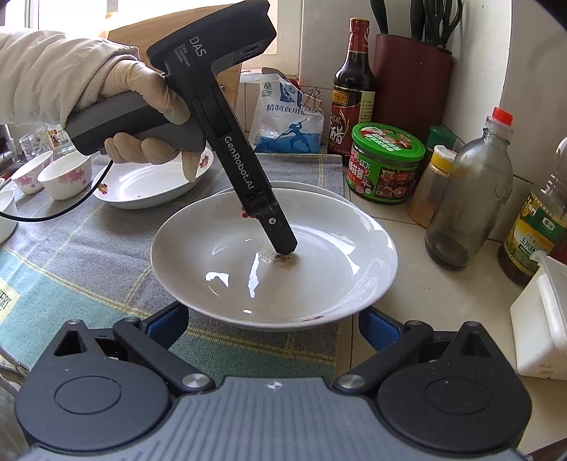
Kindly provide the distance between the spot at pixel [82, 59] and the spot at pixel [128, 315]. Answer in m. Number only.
0.226

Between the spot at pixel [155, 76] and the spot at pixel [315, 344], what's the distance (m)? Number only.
0.230

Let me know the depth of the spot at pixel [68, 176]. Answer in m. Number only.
0.305

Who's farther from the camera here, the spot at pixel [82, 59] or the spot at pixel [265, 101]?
spot at pixel [265, 101]

